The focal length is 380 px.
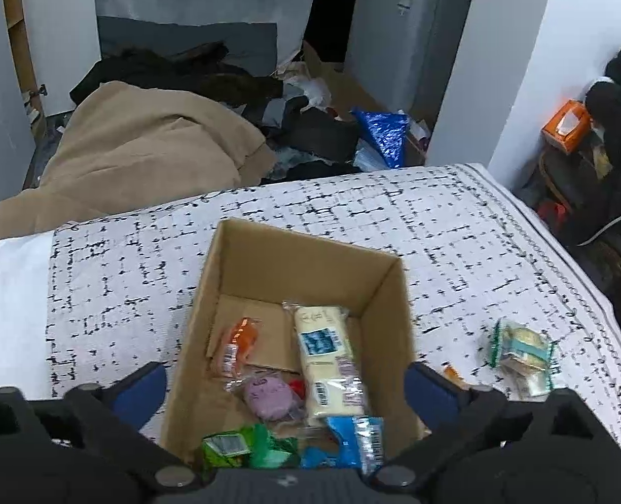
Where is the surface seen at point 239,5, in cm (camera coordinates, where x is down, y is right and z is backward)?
(-119.8, -32.1, -151.7)

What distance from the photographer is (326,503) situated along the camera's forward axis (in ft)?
0.166

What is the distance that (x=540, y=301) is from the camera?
1.365ft

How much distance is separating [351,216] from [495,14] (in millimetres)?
726

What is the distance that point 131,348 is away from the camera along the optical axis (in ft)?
1.010

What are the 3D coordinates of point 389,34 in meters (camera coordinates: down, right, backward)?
(-0.833, 0.312, -1.246)

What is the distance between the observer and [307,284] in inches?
13.38

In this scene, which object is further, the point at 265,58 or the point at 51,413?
the point at 265,58

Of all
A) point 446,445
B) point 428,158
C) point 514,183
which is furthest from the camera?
point 428,158

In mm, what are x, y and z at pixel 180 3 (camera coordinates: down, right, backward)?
(-1170, -575, -1397)

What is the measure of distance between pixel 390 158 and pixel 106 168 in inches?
35.02

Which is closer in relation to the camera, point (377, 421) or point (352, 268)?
point (377, 421)

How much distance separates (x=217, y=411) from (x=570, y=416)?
26.3cm

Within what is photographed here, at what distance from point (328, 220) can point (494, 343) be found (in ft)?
0.802

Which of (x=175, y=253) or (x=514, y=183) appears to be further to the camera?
(x=514, y=183)

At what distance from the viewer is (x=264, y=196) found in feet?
1.573

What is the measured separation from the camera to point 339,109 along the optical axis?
165.7 centimetres

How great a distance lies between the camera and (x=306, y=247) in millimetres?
311

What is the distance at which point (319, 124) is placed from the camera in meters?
1.410

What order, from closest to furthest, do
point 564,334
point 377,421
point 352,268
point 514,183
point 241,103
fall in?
point 377,421 < point 352,268 < point 564,334 < point 514,183 < point 241,103

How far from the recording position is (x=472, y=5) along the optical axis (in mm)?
767

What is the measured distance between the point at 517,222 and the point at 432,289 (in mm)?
223

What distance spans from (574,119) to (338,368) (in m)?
0.969
